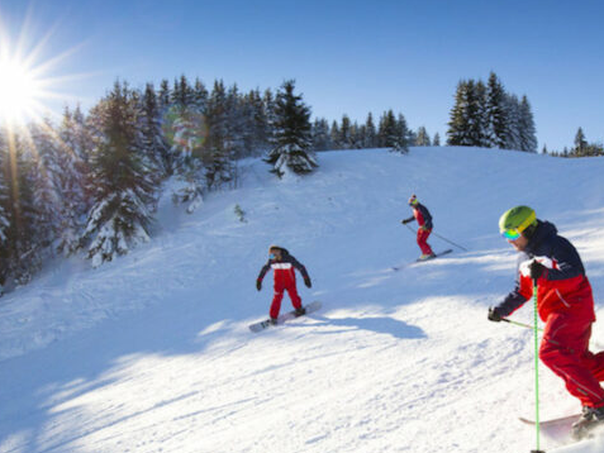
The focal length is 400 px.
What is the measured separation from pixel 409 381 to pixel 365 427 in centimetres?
92

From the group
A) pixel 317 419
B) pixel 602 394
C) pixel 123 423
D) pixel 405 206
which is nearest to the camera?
pixel 602 394

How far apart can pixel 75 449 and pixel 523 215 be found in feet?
19.5

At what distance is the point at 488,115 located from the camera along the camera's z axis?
40615 millimetres

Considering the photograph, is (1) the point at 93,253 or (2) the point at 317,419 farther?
(1) the point at 93,253

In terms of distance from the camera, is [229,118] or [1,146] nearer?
[1,146]

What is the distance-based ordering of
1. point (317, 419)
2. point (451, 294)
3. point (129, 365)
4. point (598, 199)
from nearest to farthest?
point (317, 419), point (451, 294), point (129, 365), point (598, 199)

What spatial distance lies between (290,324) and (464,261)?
4577 millimetres

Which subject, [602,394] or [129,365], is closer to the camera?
[602,394]

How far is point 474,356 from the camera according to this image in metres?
4.58

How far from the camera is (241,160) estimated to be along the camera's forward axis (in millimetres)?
41239

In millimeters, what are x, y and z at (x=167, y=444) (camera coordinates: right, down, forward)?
(-1495, 2491, 4547)

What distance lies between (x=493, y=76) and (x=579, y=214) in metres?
35.7

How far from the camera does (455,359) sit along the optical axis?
181 inches

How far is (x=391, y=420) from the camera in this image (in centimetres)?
375

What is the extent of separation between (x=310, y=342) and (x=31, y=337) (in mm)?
11827

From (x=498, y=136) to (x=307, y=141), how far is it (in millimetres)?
24579

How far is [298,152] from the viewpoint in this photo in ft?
88.4

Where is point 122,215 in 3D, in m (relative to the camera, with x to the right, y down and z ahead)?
(-9.40, -0.50, 22.22)

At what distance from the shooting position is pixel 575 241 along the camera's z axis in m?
8.86

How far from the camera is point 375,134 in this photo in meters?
71.7

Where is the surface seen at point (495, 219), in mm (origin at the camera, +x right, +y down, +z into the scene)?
(7090, -234, 13896)

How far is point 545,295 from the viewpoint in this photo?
10.5 ft
